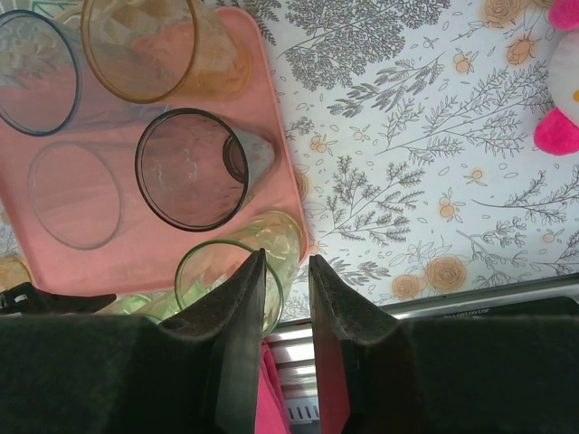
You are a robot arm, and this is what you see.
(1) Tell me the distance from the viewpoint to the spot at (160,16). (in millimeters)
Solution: 233 mm
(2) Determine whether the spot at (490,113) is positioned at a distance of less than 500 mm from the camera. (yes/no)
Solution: Yes
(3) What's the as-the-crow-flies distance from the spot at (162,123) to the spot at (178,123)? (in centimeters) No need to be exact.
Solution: 1 cm
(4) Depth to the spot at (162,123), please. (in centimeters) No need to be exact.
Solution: 24 cm
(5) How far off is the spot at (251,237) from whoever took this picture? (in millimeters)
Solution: 263 mm
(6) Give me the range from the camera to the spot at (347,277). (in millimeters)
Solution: 383 mm
